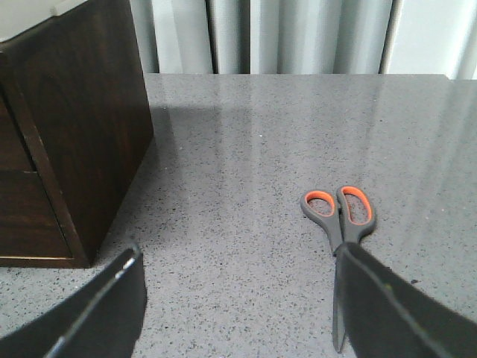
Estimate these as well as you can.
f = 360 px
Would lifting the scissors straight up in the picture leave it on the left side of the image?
no
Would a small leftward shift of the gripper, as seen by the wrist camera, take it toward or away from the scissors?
away from
